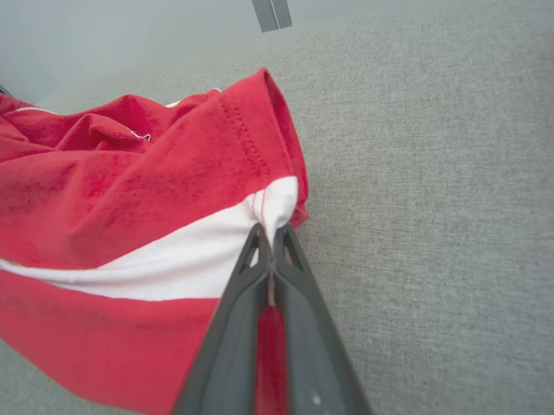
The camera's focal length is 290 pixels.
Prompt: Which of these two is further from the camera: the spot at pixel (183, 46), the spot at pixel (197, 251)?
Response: spot at pixel (183, 46)

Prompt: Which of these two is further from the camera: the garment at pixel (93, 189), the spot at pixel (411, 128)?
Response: spot at pixel (411, 128)

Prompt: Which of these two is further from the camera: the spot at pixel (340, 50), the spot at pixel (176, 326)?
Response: spot at pixel (340, 50)

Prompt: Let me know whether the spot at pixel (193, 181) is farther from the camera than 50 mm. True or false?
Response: true

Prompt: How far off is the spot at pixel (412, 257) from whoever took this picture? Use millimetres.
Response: 135

